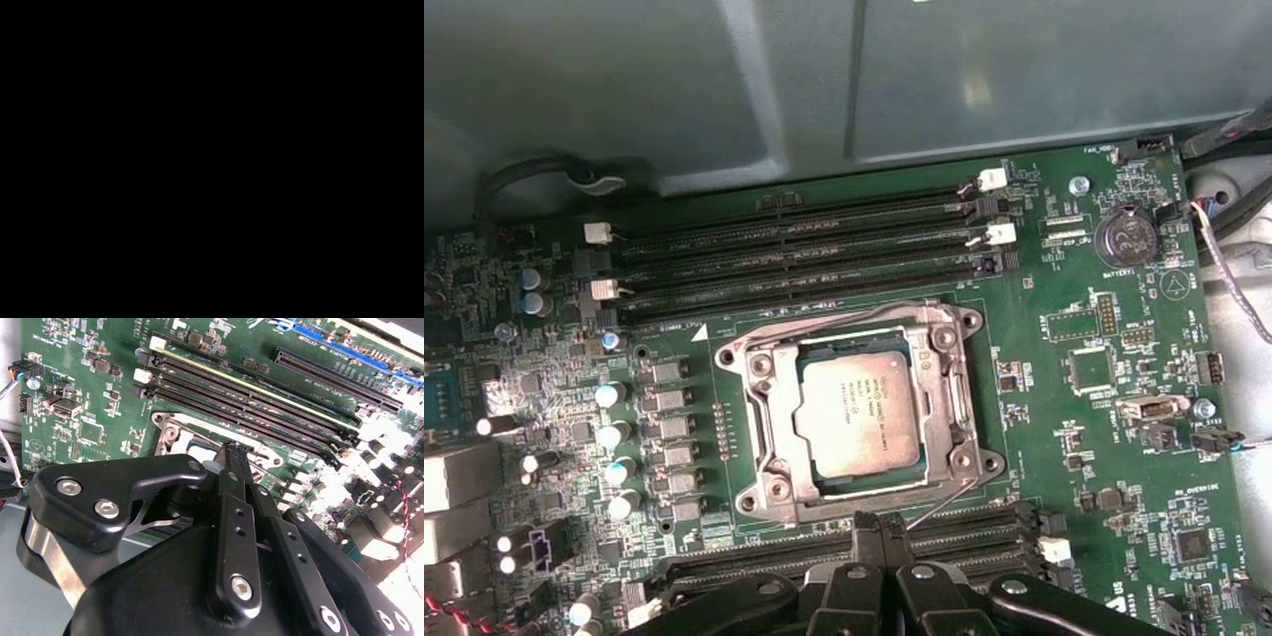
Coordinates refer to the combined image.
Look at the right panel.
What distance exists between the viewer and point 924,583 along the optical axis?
105 millimetres

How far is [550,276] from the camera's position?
7.82 inches

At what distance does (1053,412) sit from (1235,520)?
8.5 centimetres

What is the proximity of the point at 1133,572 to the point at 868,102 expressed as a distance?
19.9cm

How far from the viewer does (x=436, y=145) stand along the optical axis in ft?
0.457

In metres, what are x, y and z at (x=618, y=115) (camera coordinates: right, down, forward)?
(-0.063, -0.057, 0.143)

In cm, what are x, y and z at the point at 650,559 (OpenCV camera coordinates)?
(-7.5, 8.9, 19.6)

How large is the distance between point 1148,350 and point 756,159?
6.62 inches

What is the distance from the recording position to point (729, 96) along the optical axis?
140mm

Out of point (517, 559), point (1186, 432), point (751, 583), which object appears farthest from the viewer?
point (1186, 432)

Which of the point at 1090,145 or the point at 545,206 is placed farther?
the point at 1090,145

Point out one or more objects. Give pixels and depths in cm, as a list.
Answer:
- cpu cover (772, 438): 19.3 cm

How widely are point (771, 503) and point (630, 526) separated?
0.179 ft

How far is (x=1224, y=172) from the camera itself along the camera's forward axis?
0.225 meters

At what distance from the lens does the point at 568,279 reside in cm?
19.9

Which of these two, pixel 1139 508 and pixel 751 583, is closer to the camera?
pixel 751 583

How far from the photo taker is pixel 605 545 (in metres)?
0.195

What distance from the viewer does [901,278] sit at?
19.8cm
